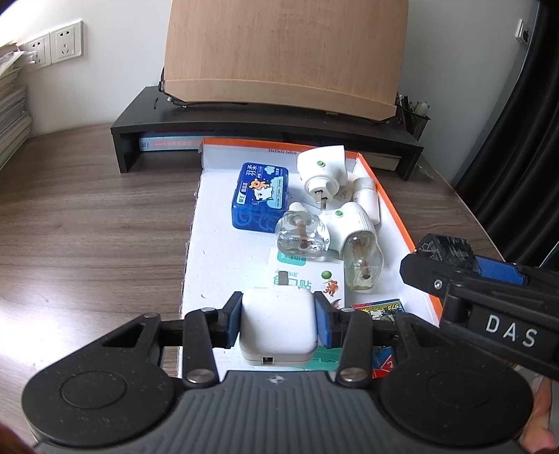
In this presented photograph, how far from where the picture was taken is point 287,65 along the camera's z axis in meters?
0.328

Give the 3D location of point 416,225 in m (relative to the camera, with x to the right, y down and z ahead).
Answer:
(0.206, -0.019, 0.349)

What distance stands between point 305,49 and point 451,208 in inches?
14.85

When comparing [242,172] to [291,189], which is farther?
[291,189]

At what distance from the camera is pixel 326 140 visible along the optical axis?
0.360 m

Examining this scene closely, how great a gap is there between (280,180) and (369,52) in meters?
0.282

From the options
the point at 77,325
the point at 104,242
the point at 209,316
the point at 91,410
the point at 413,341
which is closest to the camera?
the point at 91,410

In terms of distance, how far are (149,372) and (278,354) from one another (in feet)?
0.232

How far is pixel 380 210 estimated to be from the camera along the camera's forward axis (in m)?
0.305

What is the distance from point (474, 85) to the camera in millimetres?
486

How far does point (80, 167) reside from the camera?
32.0 cm

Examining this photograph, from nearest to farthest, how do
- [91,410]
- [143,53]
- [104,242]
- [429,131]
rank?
[91,410] → [104,242] → [143,53] → [429,131]

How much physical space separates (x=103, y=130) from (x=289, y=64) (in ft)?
1.241

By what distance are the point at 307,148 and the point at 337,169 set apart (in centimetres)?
9.1

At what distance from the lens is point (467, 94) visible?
1.680 feet

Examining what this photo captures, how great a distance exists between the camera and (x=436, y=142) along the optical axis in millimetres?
632

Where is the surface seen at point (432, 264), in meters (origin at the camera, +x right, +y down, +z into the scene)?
(0.082, 0.014, 0.122)

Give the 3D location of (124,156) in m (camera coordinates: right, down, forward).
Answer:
(-0.218, -0.116, 0.310)

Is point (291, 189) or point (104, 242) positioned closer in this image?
point (104, 242)

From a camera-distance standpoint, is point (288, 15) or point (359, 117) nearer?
point (288, 15)

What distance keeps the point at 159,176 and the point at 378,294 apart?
1.035ft

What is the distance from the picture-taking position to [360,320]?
92 millimetres

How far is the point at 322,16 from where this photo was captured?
287 mm
